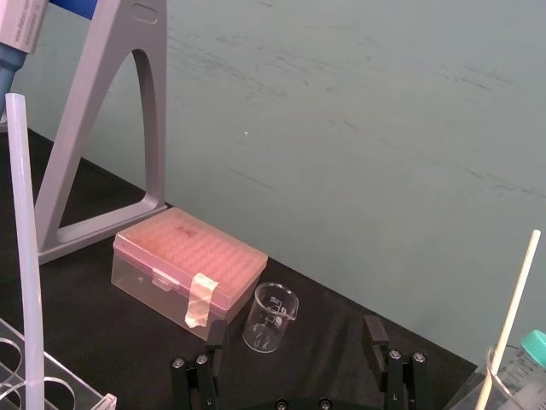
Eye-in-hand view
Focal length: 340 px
A string stretched from pixel (x=106, y=78) to pixel (x=370, y=122) would measure 45.2 cm.
The distance between the lens and pixel (x=370, y=122) is 59.9 cm.
Measured from the camera, pixel (x=357, y=155) is 62.5 cm away.
The segment joining pixel (x=316, y=376) and pixel (x=322, y=330) has a length of 5.4 cm.
Of pixel (x=106, y=78) and pixel (x=338, y=139), the one farther from the camera is pixel (x=338, y=139).
Measured from the camera, pixel (x=322, y=330) is 33.6 cm away.
